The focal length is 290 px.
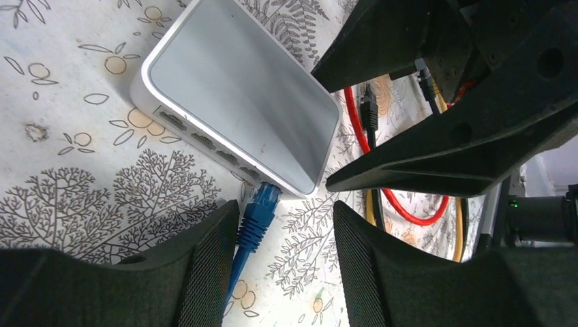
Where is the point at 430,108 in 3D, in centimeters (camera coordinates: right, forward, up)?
(15.4, 32.0, 6.4)

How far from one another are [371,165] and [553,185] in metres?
0.799

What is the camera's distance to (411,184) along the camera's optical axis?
0.156m

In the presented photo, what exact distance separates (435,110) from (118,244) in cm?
29.7

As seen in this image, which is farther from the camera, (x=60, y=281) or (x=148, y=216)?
(x=148, y=216)

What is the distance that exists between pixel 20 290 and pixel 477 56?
0.538 feet

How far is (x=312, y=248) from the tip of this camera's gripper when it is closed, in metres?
0.051

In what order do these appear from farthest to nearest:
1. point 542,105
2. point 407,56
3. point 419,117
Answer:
1. point 419,117
2. point 407,56
3. point 542,105

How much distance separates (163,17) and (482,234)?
417 mm

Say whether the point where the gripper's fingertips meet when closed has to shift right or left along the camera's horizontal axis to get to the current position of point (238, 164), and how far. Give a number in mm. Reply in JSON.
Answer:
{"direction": "left", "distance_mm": 23}

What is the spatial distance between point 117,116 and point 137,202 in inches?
1.49

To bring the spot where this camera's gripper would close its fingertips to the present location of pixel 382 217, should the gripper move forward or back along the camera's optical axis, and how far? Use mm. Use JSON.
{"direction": "forward", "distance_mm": 68}

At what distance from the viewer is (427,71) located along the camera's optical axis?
0.291 meters

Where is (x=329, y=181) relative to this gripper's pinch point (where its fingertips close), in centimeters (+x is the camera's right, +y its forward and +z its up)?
(2.3, 1.0, 1.1)

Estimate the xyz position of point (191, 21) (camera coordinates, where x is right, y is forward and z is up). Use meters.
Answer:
(-0.043, 0.127, 0.064)

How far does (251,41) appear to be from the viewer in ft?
0.479

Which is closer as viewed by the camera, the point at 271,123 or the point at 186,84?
the point at 186,84

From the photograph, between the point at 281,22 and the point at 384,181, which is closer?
the point at 384,181

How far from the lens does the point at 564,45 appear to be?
7.0 centimetres

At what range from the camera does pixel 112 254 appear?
116 mm

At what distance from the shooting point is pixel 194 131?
13.0 cm

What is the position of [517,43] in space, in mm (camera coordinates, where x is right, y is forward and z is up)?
(81, 103, 44)

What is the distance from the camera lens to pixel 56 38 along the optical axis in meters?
0.114

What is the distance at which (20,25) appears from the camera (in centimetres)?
10.7

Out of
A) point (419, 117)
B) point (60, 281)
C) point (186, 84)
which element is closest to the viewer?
point (60, 281)

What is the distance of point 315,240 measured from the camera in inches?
7.34
